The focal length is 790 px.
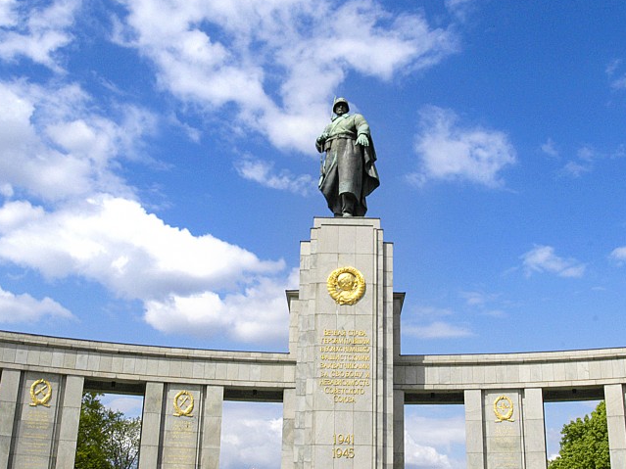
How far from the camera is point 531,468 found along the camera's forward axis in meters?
30.6

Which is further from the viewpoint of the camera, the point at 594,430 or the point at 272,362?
the point at 594,430

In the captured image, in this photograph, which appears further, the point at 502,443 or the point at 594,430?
the point at 594,430

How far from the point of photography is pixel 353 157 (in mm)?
33184

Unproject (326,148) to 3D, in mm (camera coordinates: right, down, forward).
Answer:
(608, -3681, 34013)

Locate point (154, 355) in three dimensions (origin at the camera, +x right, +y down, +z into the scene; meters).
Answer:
(-6.50, 5.01, 32.92)

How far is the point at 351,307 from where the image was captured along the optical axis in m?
31.6

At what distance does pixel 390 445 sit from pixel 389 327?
15.1 ft

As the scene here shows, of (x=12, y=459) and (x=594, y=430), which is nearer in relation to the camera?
(x=12, y=459)

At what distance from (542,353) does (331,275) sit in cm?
921

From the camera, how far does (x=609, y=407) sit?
30909mm

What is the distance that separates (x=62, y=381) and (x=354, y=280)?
12.3 m

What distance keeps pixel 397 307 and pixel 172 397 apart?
997 cm

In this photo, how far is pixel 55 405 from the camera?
31.7 m

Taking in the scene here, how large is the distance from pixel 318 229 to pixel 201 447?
394 inches

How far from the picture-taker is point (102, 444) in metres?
48.2

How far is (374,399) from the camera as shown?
30.3 meters

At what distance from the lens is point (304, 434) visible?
3010cm

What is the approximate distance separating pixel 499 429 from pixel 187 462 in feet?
41.1

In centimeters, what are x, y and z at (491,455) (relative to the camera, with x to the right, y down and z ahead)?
(709, 880, 3119)

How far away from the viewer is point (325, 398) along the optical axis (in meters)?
30.3
